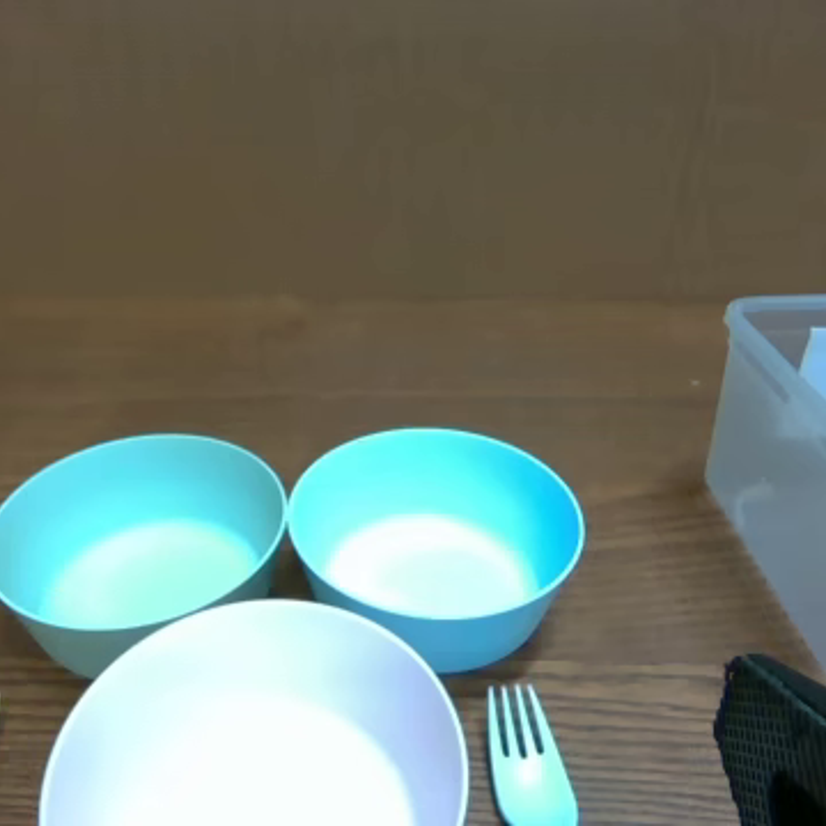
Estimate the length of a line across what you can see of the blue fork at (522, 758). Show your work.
True size ≈ 2.3 cm
Opposite edges: (493, 766), (555, 750)
Size in pixels = √((555 - 493)² + (766 - 750)²) = 64 px
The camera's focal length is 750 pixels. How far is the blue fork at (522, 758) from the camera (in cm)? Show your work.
Depth = focal length × true size / size in pixels = 750 × 2.3 / 64 = 27.0 cm
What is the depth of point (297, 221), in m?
0.577
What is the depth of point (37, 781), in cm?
25.4
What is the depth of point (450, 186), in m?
0.561
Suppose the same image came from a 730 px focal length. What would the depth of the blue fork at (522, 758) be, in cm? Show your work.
Depth = focal length × true size / size in pixels = 730 × 2.3 / 64 = 26.2 cm
